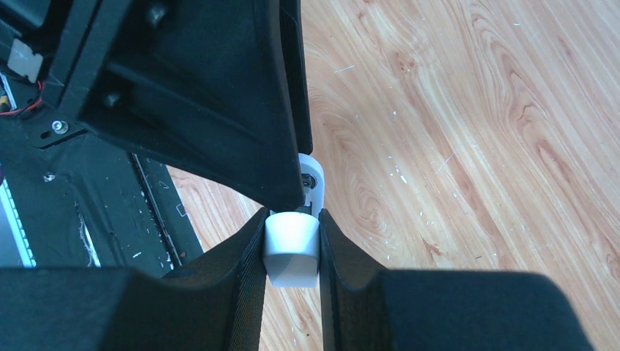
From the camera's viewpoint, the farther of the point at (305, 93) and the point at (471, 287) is the point at (305, 93).
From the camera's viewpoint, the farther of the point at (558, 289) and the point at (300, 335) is the point at (300, 335).
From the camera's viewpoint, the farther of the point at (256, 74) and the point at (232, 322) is the point at (256, 74).
